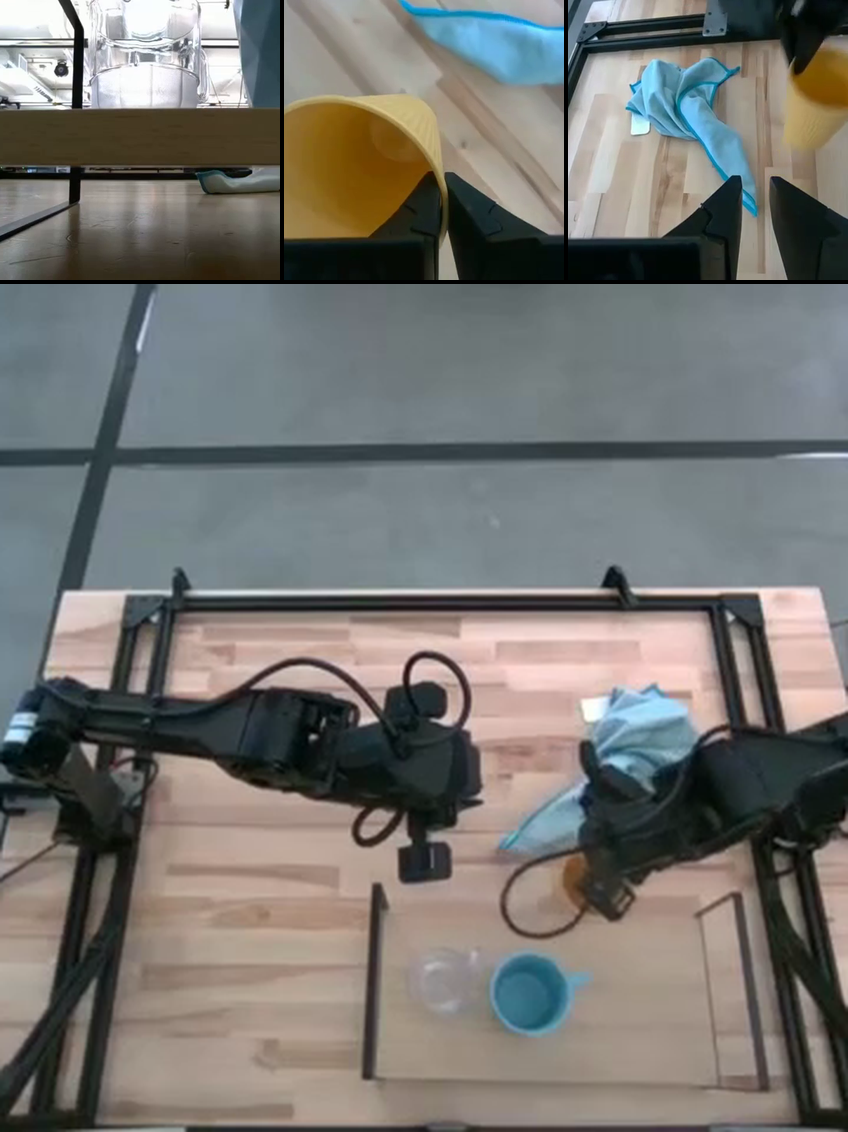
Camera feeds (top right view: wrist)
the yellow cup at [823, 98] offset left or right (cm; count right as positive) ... 10.0
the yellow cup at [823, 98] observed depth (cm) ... 30.8
